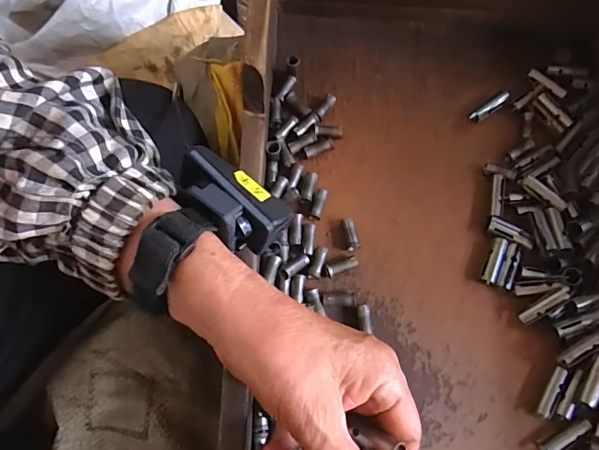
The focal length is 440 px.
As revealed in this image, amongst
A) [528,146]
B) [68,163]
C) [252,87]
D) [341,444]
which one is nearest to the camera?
[341,444]

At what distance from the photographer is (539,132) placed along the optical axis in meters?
0.375

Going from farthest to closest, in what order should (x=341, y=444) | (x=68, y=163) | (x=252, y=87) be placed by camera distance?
(x=252, y=87) → (x=68, y=163) → (x=341, y=444)

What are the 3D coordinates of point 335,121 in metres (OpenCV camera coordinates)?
(0.031, -0.089, 0.382)

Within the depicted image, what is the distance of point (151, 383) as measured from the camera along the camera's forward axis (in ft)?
1.028

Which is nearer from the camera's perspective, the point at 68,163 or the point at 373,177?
the point at 68,163

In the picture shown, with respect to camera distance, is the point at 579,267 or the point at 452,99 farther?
the point at 452,99

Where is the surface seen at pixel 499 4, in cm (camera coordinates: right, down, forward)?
(17.6, -19.4, 39.0)

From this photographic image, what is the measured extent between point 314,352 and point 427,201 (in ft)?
0.672

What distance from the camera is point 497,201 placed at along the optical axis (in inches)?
13.95

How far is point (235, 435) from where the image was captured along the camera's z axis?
258 mm

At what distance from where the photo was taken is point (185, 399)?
31.4cm

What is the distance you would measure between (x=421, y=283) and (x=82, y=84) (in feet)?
0.884

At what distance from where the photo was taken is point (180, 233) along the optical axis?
8.83 inches

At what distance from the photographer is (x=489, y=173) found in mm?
366

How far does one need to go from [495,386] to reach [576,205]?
15.4 cm

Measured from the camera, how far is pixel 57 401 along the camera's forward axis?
0.311m

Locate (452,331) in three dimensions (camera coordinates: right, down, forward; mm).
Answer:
(115, 80, 331)

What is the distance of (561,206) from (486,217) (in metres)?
0.054

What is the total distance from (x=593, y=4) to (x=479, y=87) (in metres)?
0.115

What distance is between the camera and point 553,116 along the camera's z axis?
38.0 cm

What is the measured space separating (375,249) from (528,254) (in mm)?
117
